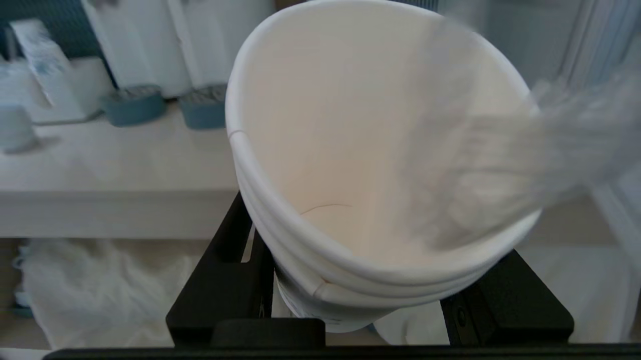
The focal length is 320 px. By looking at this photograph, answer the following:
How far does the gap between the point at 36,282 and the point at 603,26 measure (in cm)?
121.5

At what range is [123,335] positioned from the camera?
31.47 inches

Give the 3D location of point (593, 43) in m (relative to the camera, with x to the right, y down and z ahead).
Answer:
(0.320, -0.161, 0.378)

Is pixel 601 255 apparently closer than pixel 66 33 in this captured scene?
Yes

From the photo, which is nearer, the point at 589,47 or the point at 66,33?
the point at 589,47

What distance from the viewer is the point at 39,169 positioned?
20.86 inches

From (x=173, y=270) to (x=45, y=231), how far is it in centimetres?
25.9

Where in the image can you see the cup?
[350,150]

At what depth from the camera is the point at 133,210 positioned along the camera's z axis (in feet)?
1.563

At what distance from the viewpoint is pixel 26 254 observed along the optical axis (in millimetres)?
854

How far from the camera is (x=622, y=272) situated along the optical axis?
1.848 feet

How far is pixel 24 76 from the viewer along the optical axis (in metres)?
0.669

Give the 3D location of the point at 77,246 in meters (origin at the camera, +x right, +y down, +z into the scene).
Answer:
(-0.619, 0.169, 0.815)

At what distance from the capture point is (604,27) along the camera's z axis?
0.368 meters

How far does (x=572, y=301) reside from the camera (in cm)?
60.5

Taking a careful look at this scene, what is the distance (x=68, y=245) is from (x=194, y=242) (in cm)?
36.4

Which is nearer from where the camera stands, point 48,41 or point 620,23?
point 620,23

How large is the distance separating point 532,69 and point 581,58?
11.3 cm
